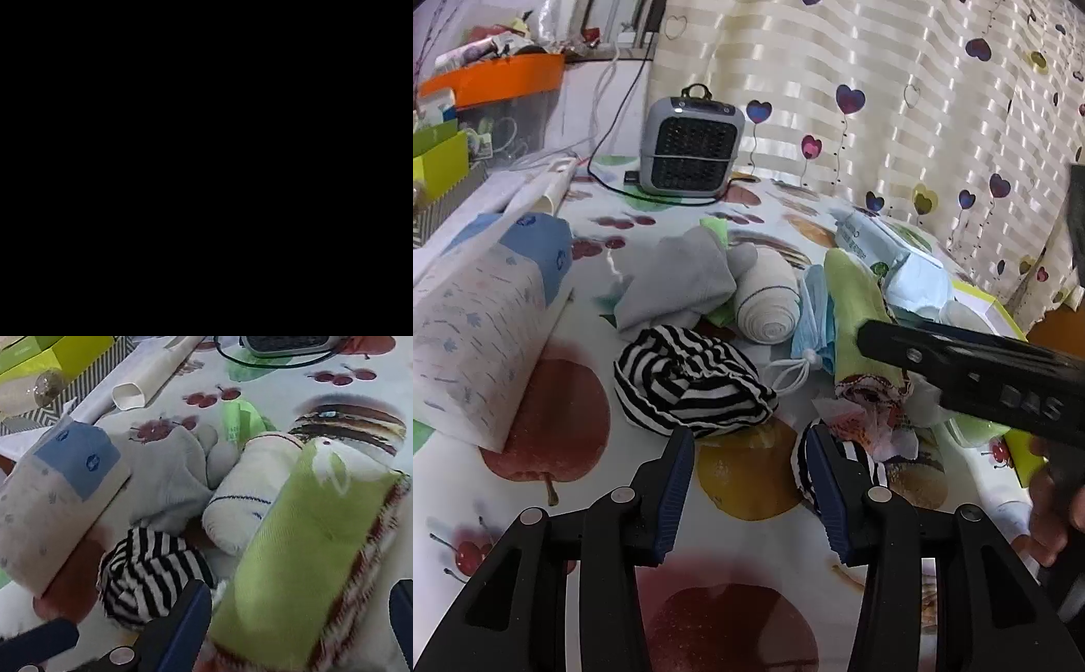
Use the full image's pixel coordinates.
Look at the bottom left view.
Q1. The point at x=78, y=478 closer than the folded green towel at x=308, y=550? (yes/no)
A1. No.

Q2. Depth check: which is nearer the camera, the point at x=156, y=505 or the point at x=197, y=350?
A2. The point at x=156, y=505.

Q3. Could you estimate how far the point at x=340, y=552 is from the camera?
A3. 130 mm.

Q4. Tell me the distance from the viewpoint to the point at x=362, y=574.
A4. 123 mm.

